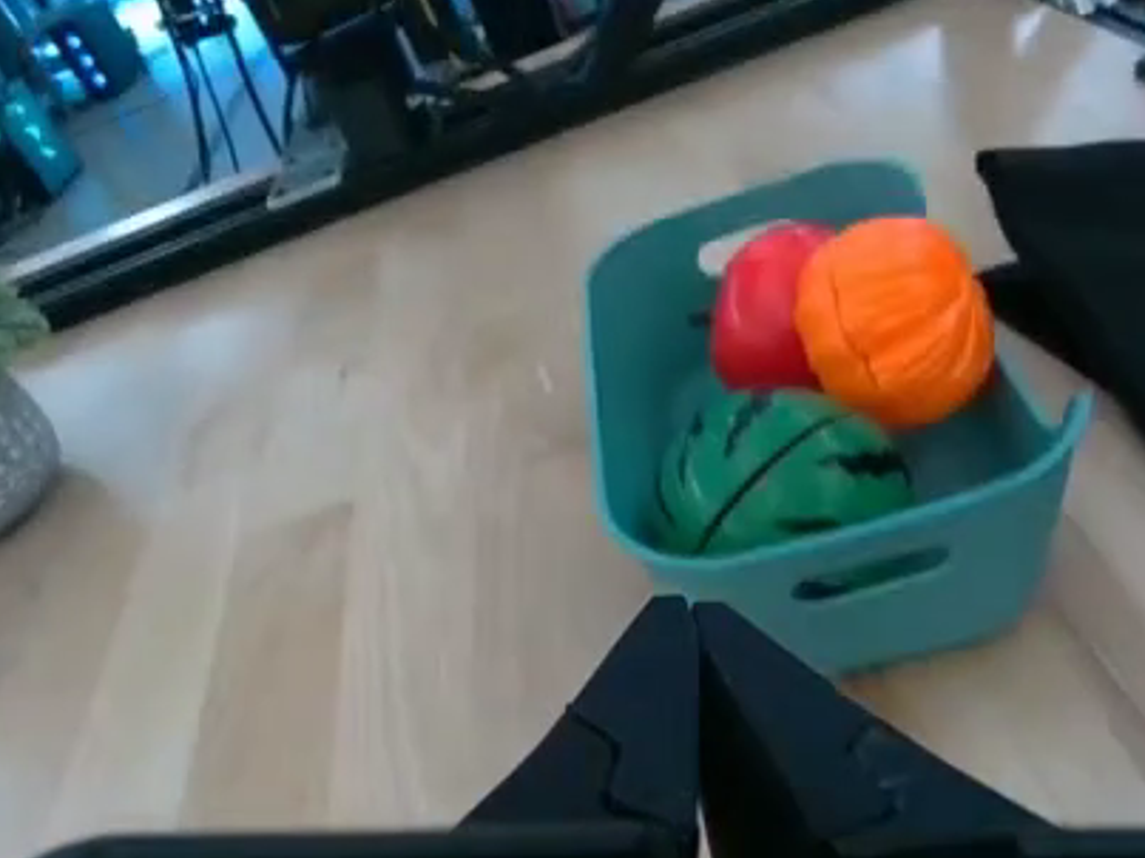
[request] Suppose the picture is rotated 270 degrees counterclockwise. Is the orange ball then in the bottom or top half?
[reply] Bottom.
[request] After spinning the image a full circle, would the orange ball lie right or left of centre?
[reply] Right.
